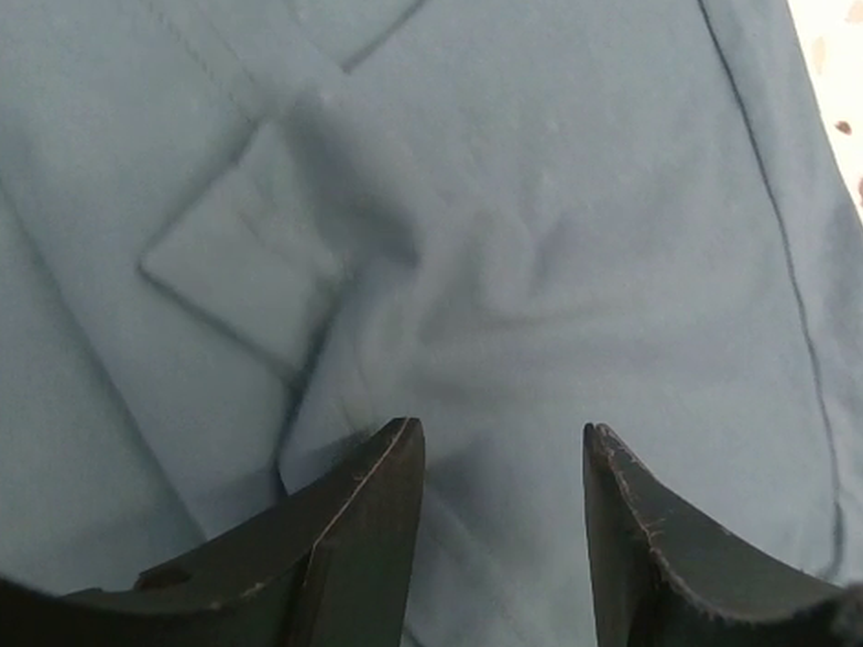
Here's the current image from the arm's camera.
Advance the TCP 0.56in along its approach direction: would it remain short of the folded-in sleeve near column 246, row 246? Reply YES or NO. YES
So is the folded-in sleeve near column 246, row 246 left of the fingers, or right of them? Left, I think.
